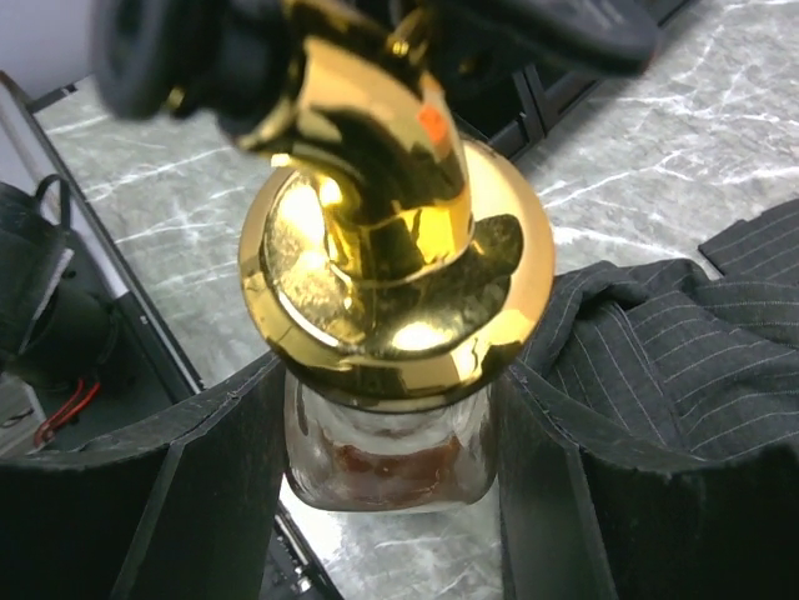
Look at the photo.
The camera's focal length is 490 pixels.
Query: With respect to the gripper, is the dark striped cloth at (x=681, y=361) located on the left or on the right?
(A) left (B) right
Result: (B) right
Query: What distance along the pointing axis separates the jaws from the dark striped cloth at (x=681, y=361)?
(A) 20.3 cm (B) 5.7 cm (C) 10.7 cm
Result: (B) 5.7 cm
